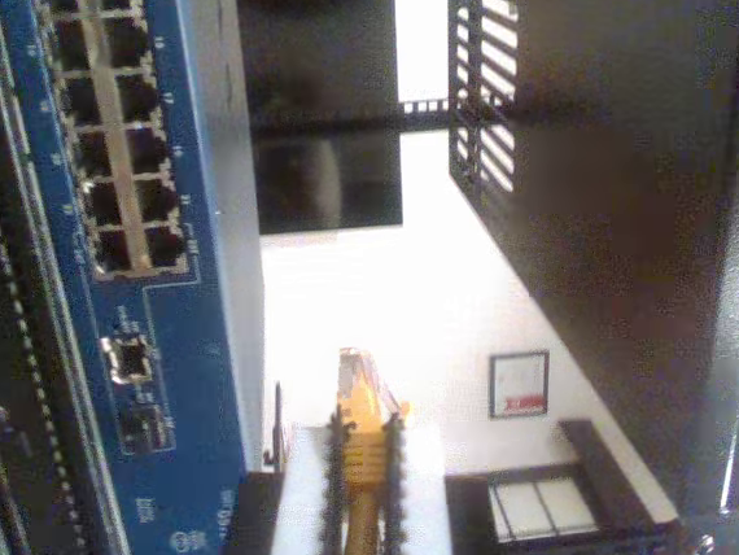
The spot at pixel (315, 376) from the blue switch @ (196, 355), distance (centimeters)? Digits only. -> 292
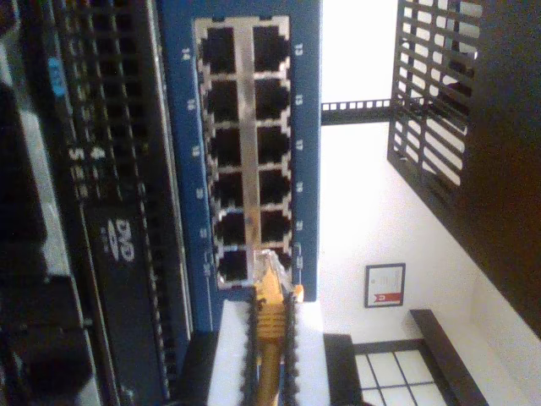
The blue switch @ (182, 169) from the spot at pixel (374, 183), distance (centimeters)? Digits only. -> 286
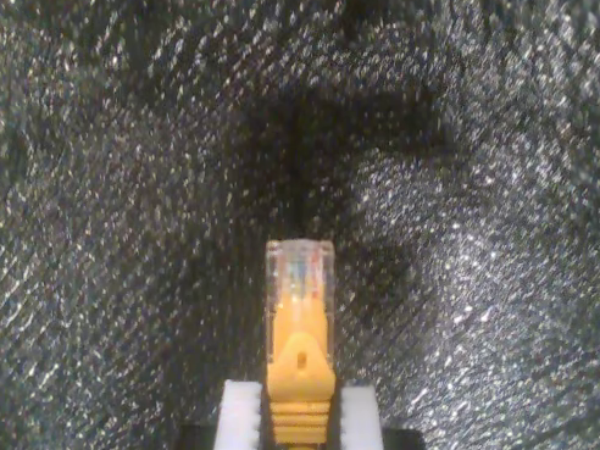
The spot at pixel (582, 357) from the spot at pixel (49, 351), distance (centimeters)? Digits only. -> 27
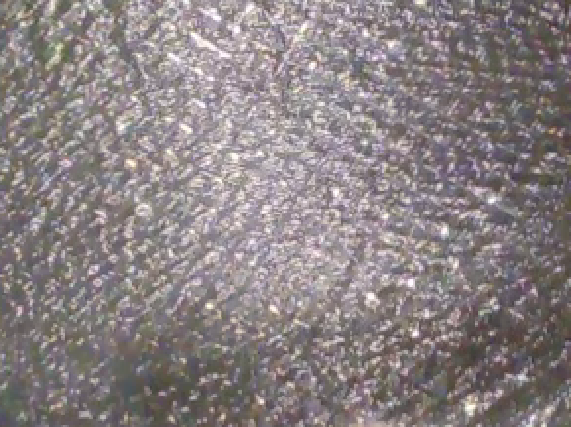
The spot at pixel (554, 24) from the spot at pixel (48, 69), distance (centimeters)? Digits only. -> 17
